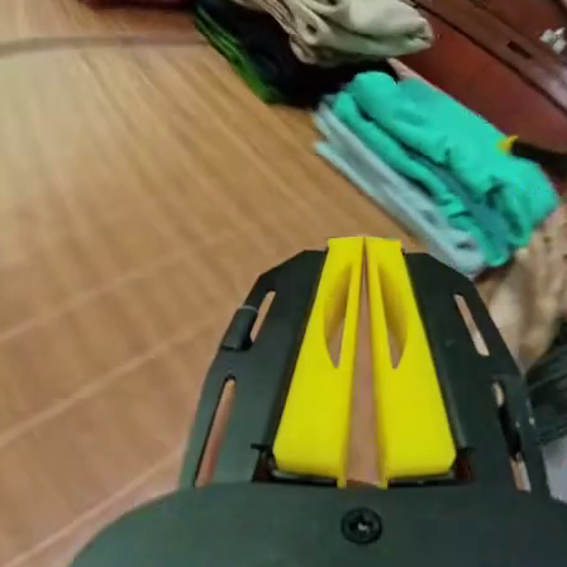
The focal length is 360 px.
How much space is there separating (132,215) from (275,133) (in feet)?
0.881

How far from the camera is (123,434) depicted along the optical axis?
0.221 meters

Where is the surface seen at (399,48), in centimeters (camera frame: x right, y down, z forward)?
(20.3, -44.4, 55.7)

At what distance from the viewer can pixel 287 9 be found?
1.592ft

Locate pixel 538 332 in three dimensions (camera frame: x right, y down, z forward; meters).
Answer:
(0.436, 0.096, 0.514)

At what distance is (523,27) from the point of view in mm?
581

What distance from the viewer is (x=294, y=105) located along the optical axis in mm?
578

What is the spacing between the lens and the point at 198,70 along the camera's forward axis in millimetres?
536

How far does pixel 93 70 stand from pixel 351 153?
0.407 meters

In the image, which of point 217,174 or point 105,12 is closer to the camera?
point 217,174

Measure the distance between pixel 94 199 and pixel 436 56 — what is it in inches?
32.31

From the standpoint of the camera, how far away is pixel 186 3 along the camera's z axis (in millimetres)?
660

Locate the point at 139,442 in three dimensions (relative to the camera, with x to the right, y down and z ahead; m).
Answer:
(-0.099, 0.105, 0.222)

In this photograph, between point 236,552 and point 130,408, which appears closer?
point 236,552

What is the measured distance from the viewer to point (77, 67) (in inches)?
16.68

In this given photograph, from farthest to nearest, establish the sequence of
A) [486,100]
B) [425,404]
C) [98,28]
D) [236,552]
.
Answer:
[486,100] > [98,28] > [425,404] > [236,552]

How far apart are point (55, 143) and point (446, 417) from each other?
0.435m

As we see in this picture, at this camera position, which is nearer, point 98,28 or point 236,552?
point 236,552

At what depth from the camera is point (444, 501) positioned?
48 millimetres

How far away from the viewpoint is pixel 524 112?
624 millimetres

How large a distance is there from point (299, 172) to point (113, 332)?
31.4 cm

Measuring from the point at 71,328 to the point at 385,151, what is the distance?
41.0 cm

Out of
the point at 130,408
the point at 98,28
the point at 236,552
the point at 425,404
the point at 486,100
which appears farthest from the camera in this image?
the point at 486,100
